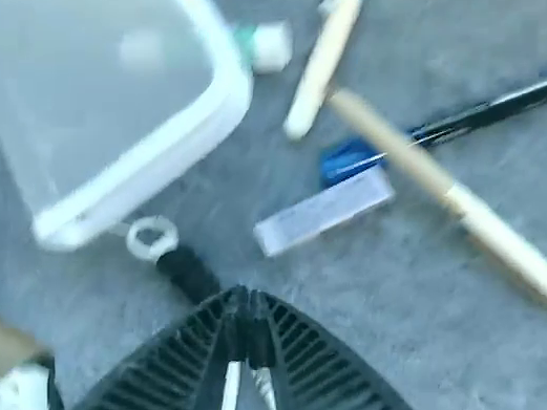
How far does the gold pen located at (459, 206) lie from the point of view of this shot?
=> 19.1 cm.
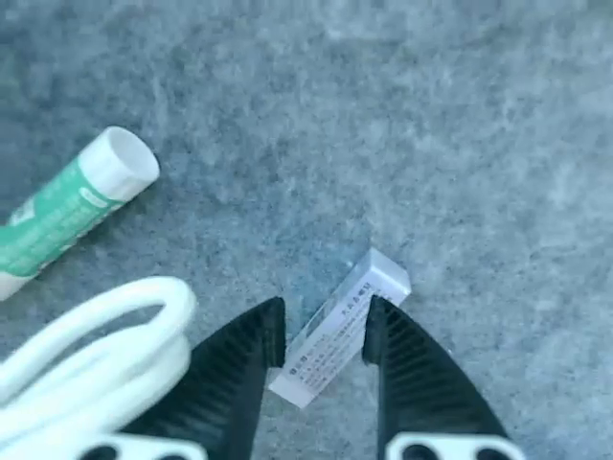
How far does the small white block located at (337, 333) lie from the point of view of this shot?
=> 13.9 cm.
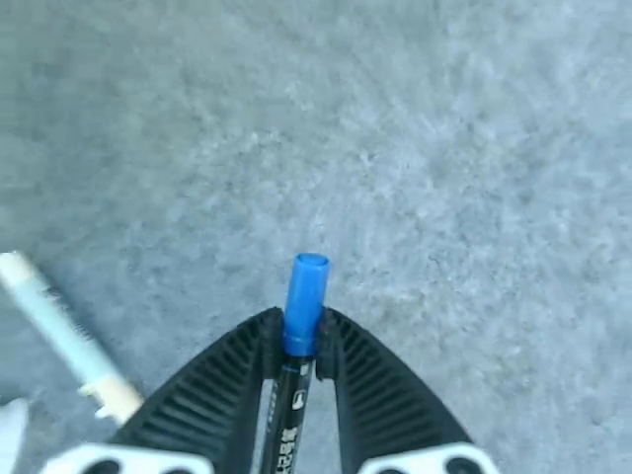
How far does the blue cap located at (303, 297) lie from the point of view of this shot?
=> 12.1 cm.
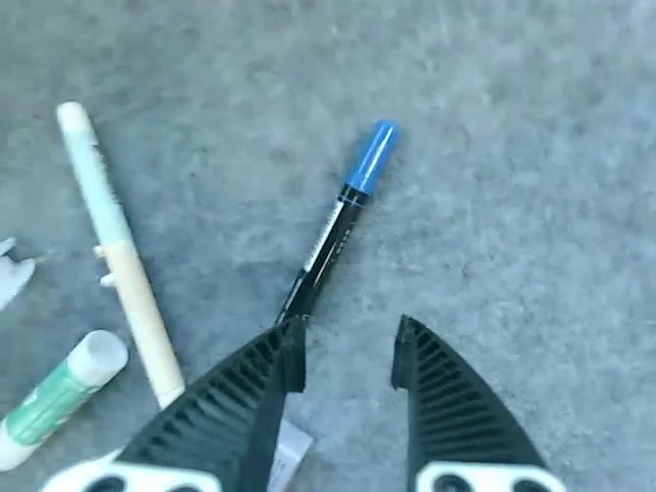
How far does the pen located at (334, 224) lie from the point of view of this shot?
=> 16.9 cm.
